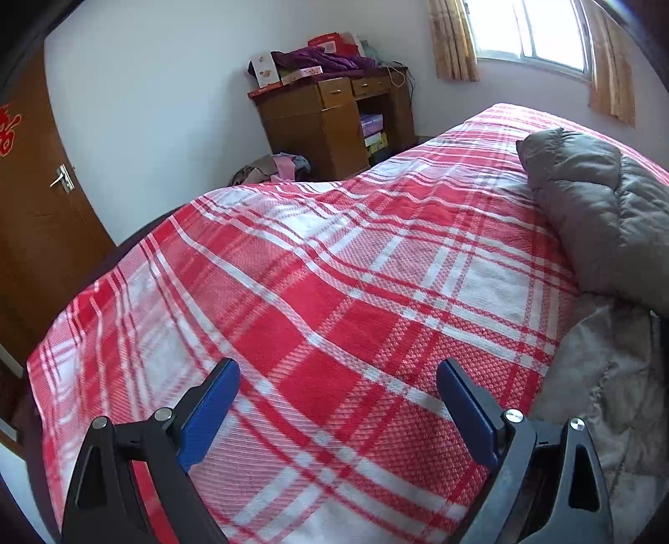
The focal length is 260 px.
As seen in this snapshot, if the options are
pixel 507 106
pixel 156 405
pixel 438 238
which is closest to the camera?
pixel 156 405

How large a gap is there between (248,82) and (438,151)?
63.56 inches

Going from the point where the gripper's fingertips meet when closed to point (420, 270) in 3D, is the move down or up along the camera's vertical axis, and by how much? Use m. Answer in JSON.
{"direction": "up", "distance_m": 0.047}

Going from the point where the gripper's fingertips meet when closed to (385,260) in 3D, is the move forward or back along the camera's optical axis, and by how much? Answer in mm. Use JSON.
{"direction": "forward", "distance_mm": 45}

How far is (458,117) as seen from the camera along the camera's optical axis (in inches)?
61.01

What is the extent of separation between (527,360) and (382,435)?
0.272 ft

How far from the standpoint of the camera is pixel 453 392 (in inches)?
3.50

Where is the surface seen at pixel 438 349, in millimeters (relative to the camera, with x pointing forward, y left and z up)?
(122, -52, -31)

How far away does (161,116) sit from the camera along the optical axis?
92.7cm

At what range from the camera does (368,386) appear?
0.118 meters

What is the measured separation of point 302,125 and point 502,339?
1.532 m

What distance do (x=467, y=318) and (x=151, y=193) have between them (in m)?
1.564

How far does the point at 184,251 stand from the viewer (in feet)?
0.806

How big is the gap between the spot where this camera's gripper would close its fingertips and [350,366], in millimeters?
9

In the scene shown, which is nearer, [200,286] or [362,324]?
[362,324]

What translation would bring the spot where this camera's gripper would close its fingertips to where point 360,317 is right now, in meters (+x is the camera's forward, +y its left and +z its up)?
(0.016, -0.014, 0.019)

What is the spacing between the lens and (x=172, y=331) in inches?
6.47

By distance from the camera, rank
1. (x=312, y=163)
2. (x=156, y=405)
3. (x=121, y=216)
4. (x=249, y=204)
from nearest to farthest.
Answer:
(x=156, y=405), (x=249, y=204), (x=121, y=216), (x=312, y=163)

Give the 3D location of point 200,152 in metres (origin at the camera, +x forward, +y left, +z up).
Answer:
(1.218, 0.807, 0.817)

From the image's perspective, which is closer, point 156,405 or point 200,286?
point 156,405

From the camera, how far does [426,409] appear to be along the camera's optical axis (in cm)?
10.2

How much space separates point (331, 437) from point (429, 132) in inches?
93.26

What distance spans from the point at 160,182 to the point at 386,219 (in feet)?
4.826

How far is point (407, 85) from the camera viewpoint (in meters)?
1.523

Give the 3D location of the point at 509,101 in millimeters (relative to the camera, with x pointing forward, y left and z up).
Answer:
(1170, -1267, 1371)

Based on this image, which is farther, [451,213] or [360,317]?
[451,213]

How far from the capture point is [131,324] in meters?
0.190
